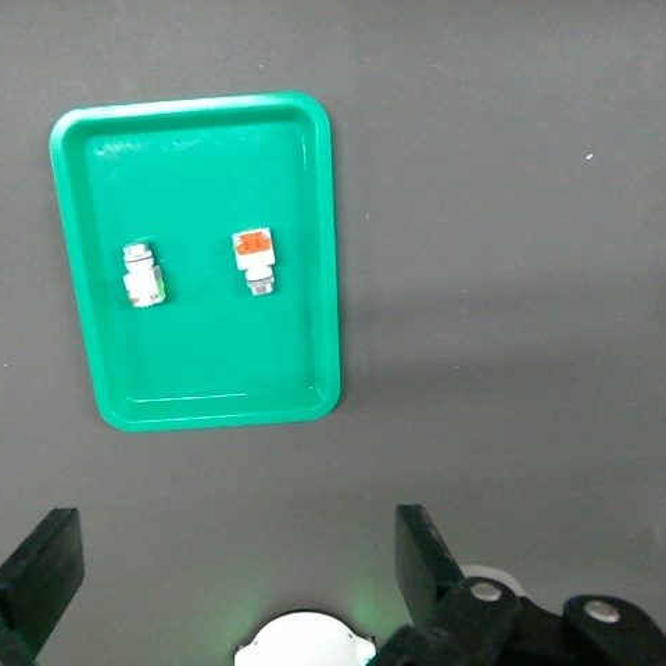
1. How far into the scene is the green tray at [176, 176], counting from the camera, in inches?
The green tray at [176, 176] lies at roughly 21.1 inches from the camera.
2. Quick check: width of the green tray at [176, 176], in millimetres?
Width-wise, the green tray at [176, 176] comes in at 263 millimetres.
